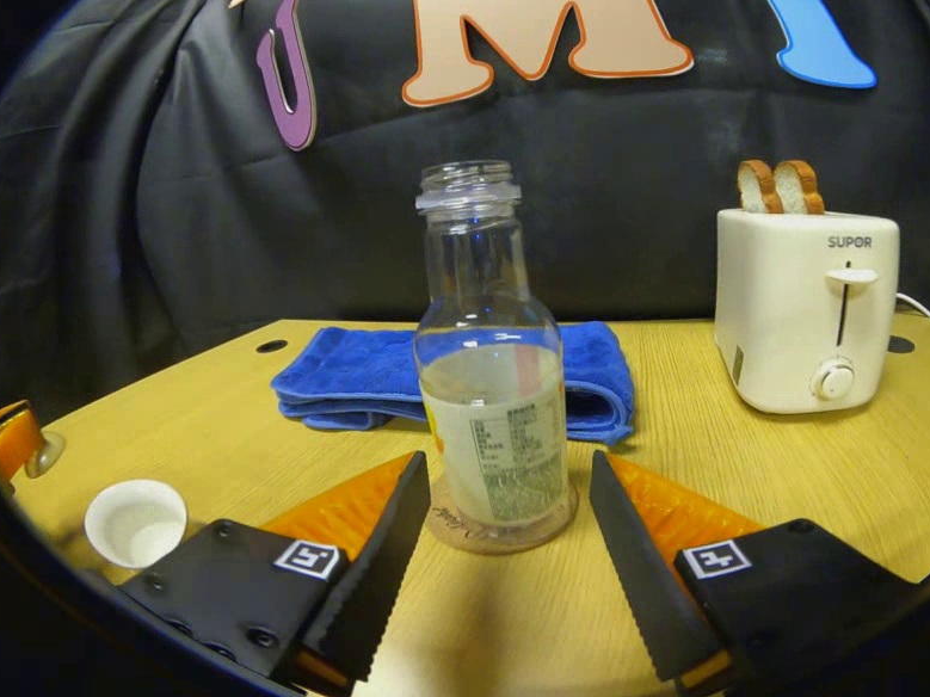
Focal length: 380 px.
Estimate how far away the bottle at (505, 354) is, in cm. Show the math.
True size ≈ 5.5 cm
Edge pixels: (416, 364), (562, 348)
Size in pixels = √((562 − 416)² + (364 − 348)²) = 147 px
Depth = focal length × true size ÷ size in pixels = 380 × 5.5 ÷ 147 = 14.2 cm
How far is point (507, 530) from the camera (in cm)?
15.3
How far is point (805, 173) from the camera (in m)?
0.242
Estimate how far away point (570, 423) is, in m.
0.260
